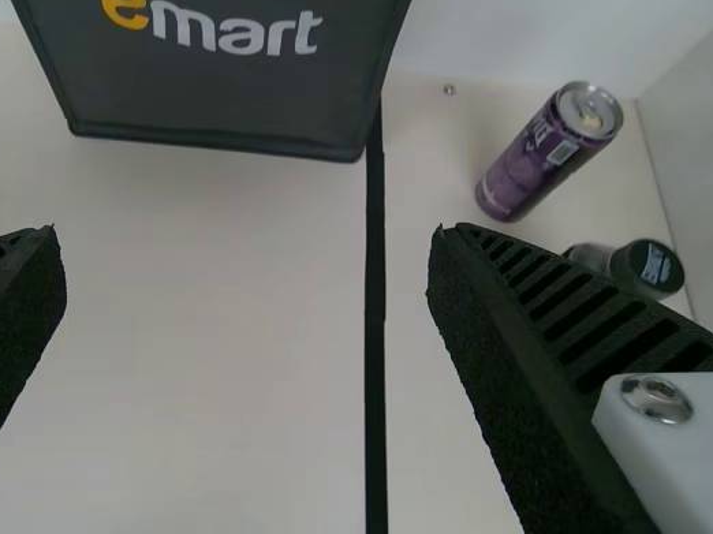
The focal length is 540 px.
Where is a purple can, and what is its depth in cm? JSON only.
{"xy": [579, 120], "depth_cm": 41.0}
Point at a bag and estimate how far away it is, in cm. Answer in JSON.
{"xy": [246, 36], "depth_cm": 37.9}
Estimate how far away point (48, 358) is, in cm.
43.5
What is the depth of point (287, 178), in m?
0.533
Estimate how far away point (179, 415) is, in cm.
42.5
